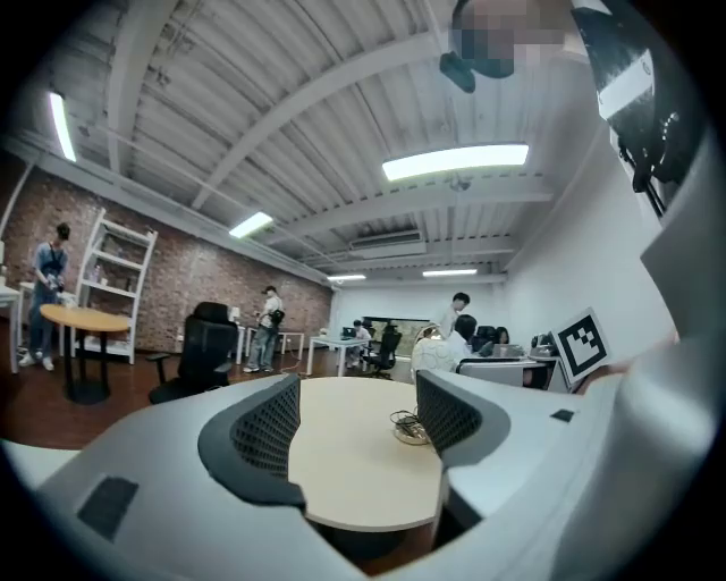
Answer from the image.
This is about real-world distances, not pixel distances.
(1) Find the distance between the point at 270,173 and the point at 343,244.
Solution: 2.51 meters
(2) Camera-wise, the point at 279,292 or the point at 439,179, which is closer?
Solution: The point at 439,179
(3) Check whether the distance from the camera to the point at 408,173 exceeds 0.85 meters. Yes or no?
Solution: Yes
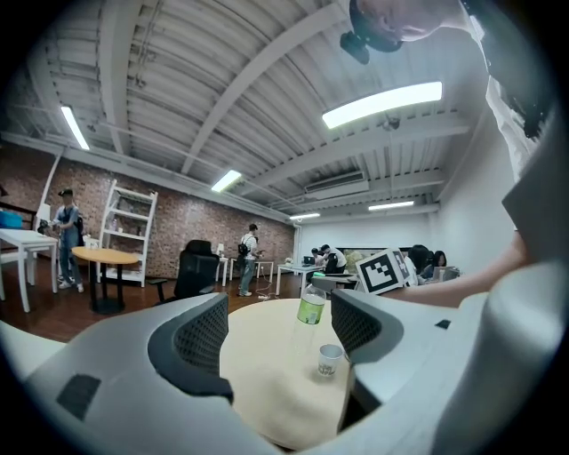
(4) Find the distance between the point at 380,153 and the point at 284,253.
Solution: 5.47 meters
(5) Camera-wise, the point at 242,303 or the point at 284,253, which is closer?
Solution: The point at 242,303
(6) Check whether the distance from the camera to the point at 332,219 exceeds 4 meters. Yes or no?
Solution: Yes
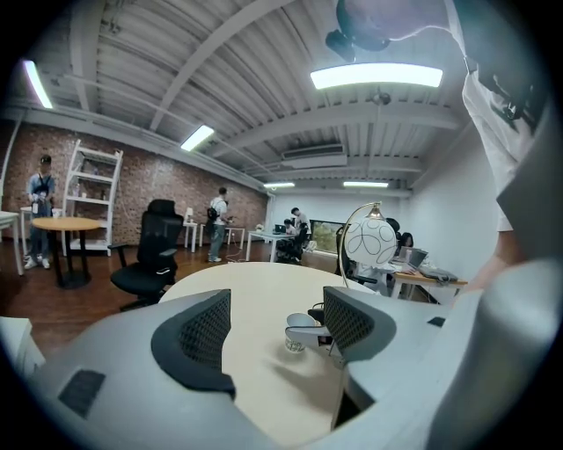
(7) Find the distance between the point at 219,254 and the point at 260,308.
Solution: 3.53 meters
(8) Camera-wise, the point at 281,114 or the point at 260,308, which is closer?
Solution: The point at 260,308
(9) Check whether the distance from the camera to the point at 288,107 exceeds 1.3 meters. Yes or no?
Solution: Yes
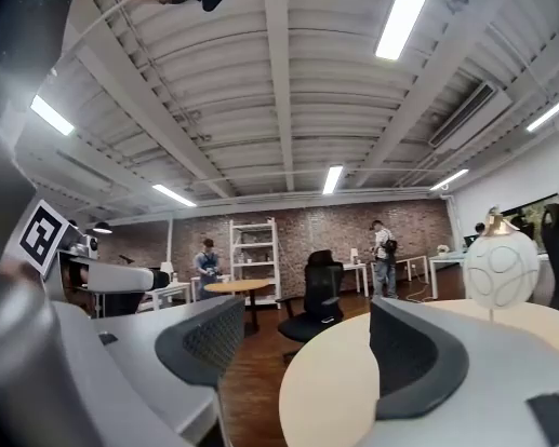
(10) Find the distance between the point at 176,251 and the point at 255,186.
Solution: 3.05 meters
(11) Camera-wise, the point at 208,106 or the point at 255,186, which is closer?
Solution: The point at 208,106
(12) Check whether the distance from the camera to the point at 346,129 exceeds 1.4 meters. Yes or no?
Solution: Yes
